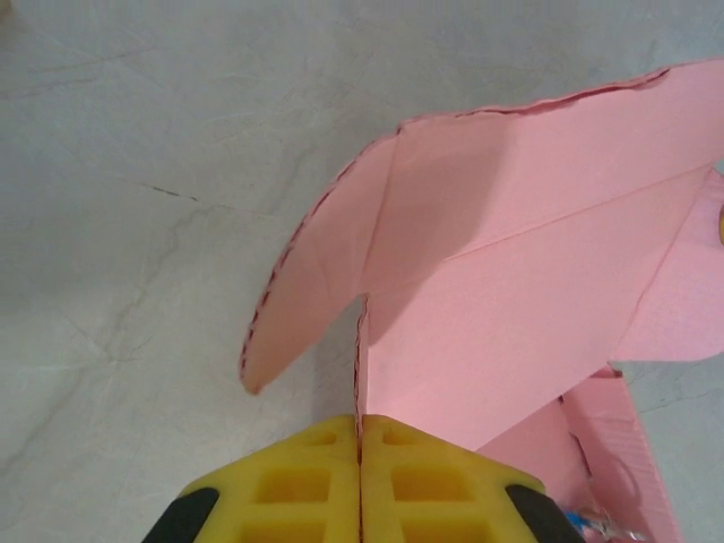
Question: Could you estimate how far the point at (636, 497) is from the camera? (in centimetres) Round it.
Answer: About 22 centimetres

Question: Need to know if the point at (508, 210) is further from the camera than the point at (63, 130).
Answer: No

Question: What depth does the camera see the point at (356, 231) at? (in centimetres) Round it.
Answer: About 8 centimetres

